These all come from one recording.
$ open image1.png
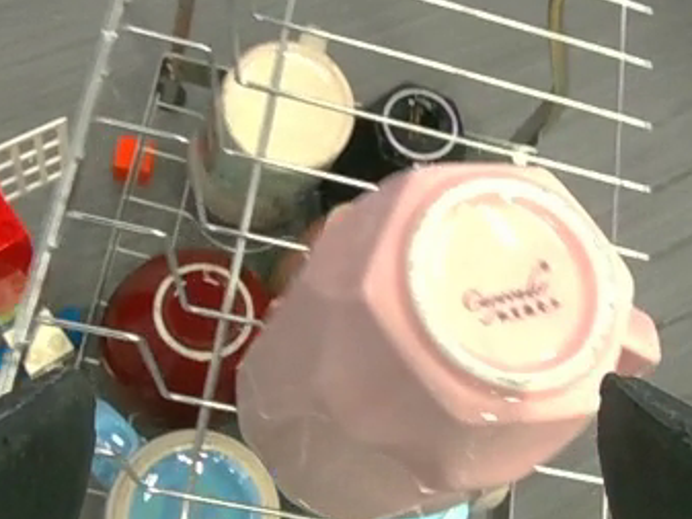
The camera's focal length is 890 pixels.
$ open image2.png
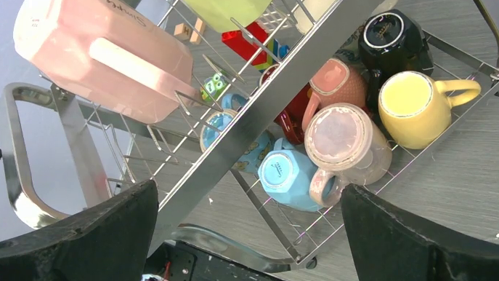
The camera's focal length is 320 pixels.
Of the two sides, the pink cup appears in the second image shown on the left.
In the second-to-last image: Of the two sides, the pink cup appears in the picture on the right.
